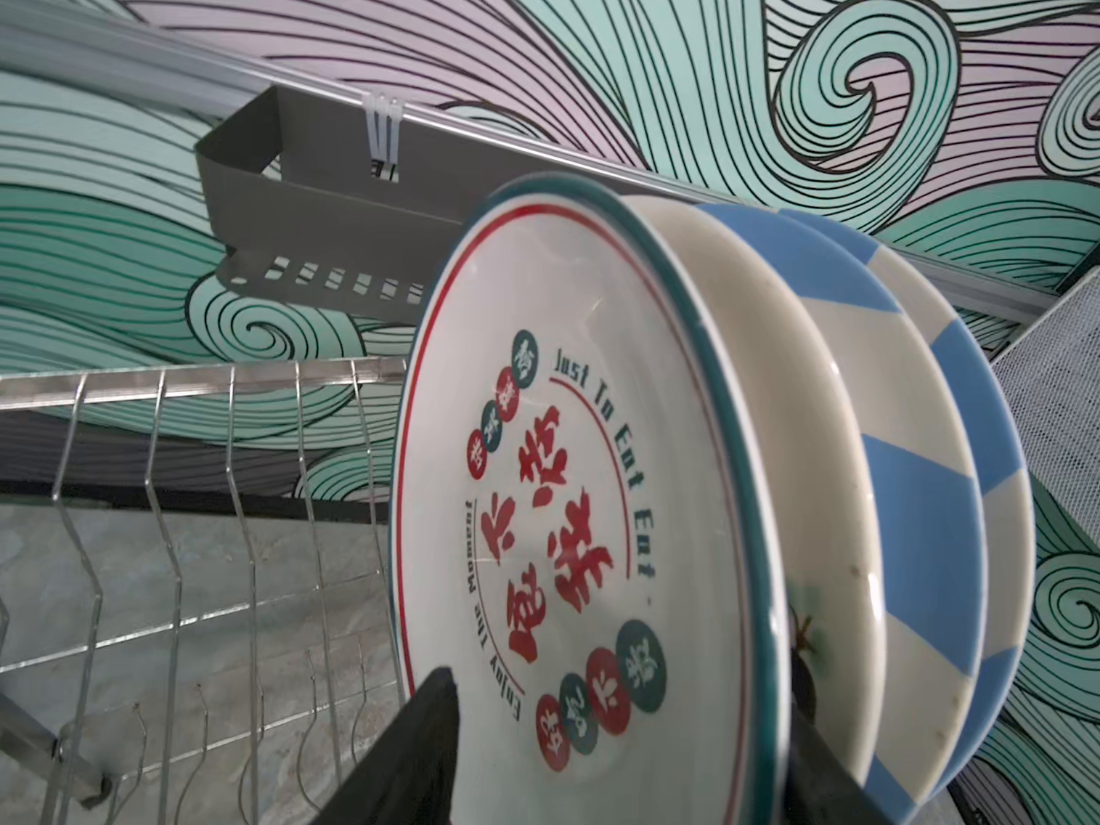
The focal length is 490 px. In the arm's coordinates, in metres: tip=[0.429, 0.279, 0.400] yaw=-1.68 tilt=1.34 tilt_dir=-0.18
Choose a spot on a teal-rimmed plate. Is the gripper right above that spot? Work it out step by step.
Teal-rimmed plate: at (580, 511)
Going straight down, the gripper lands at: (526, 791)
Offset right in the picture: about -0.002 m
Offset up in the picture: about 0.038 m
Picture right, in the arm's axes = (cos(yaw), sin(yaw)) = (cos(-1.68), sin(-1.68)) = (-0.109, -0.994)
Picture up, in the arm's axes = (-sin(yaw), cos(yaw)) = (0.994, -0.109)
Move = offset right * picture right + offset up * picture up = -0.002 * (-0.109, -0.994) + 0.038 * (0.994, -0.109) = (0.038, -0.002) m
Goal = tip + move = (0.429, 0.279) + (0.038, -0.002) = (0.467, 0.277) m
Distance to move = sqrt(0.038^2 + (-0.002)^2) = 0.038 m
Lined up (within 0.02 m)? 0.038 >= 0.02, so no
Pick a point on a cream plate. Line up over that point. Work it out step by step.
Cream plate: at (805, 435)
Going straight down, the gripper lands at: (526, 791)
Offset right in the picture: about 0.026 m
Offset up in the picture: about 0.025 m
Picture right, in the arm's axes = (cos(yaw), sin(yaw)) = (cos(-1.68), sin(-1.68)) = (-0.109, -0.994)
Picture up, in the arm's axes = (-sin(yaw), cos(yaw)) = (0.994, -0.109)
Move = offset right * picture right + offset up * picture up = 0.026 * (-0.109, -0.994) + 0.025 * (0.994, -0.109) = (0.022, -0.029) m
Goal = tip + move = (0.429, 0.279) + (0.022, -0.029) = (0.451, 0.250) m
Distance to move = sqrt(0.022^2 + (-0.029)^2) = 0.036 m
Lined up before the move (within 0.02 m)? 0.036 >= 0.02, so no
